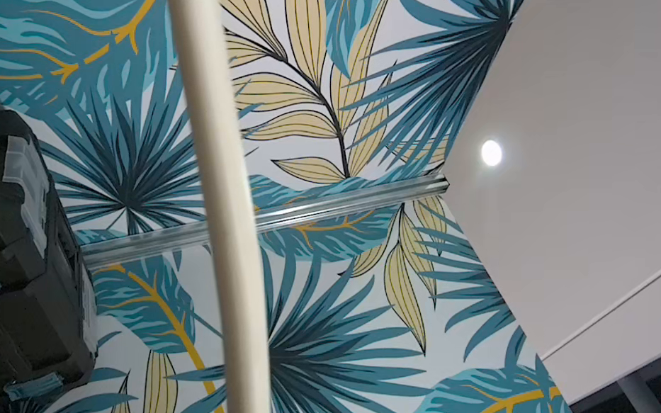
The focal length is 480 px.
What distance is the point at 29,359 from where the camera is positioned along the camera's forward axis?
60.4 cm

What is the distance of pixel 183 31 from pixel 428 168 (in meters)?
1.07

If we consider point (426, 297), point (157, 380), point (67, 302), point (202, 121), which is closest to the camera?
point (202, 121)

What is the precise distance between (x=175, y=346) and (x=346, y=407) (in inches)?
12.00

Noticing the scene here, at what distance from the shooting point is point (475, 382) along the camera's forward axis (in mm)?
877

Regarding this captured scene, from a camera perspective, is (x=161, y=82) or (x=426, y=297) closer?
(x=161, y=82)

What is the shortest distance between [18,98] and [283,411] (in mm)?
601

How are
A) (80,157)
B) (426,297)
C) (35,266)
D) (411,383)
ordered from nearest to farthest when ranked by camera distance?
(35,266)
(80,157)
(411,383)
(426,297)

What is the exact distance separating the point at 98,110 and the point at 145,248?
12.96 inches

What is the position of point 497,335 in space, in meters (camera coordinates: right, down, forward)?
(0.288, 0.213, 0.932)

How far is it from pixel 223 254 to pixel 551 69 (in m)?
0.96

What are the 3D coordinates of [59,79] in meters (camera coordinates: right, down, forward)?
(-0.360, -0.158, 0.573)

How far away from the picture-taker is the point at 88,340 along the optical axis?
707mm

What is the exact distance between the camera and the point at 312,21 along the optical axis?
671 mm

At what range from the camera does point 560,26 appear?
0.85 meters

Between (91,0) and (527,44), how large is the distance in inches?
28.59

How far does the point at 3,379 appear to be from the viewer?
2.020 feet

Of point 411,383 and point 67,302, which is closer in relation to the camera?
point 67,302

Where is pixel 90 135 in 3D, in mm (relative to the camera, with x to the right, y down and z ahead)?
(-363, -100, 665)

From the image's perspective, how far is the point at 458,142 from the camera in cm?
106.9

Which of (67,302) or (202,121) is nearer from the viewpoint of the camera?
(202,121)

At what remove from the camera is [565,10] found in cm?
83.7

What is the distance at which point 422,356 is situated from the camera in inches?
34.94
